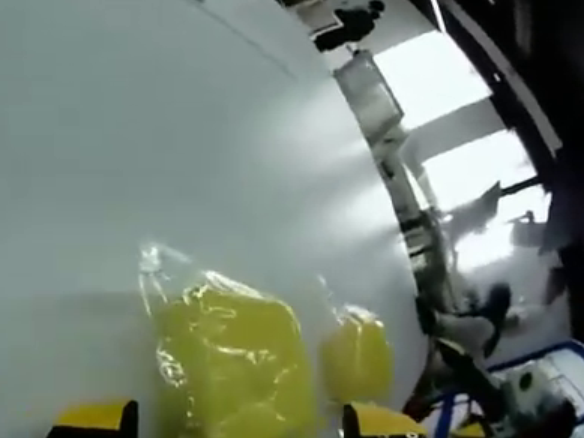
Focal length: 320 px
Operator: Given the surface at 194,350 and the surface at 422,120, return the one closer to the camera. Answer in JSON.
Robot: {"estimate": "surface at 194,350"}
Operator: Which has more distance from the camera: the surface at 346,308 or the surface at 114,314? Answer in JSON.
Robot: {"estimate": "surface at 346,308"}
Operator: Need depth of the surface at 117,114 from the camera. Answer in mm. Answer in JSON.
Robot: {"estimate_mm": 163}
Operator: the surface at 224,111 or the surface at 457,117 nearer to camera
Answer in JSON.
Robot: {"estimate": "surface at 224,111"}
